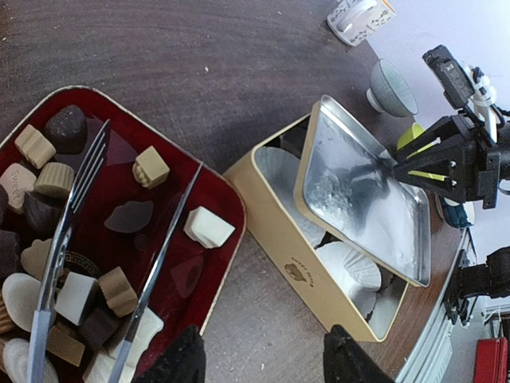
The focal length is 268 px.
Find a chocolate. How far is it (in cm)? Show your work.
Pixel: (209, 227)
Edges: (198, 242), (216, 214)
Span in pixels = √((216 - 198)² + (242 - 214)²) = 33 px
Actual span ≈ 2.2 cm
Distance from the camera = focal length · actual span / span in pixels = 268 · 2.2 / 33 = 17.9 cm
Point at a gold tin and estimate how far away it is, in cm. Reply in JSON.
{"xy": [319, 279], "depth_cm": 18.7}
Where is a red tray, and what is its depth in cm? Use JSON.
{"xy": [231, 203], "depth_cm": 19.1}
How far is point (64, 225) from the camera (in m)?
0.107
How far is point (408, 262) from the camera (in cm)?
23.9
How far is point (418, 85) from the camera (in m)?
0.569
